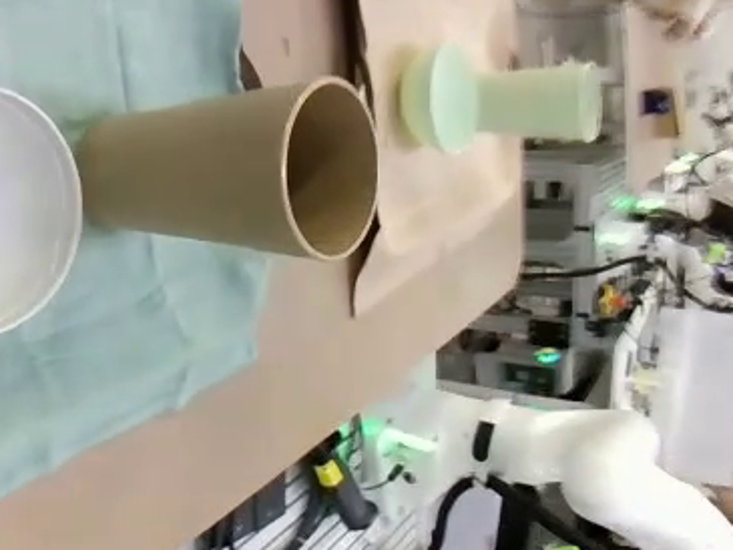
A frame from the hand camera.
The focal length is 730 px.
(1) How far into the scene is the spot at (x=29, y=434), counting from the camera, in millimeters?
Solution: Approximately 416 mm.
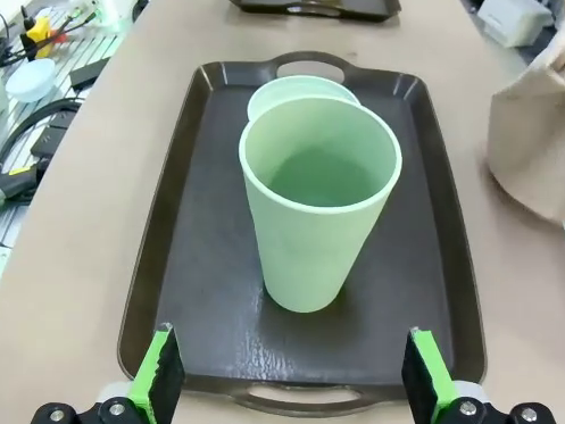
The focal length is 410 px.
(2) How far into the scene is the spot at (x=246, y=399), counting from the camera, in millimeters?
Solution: Approximately 266 mm.
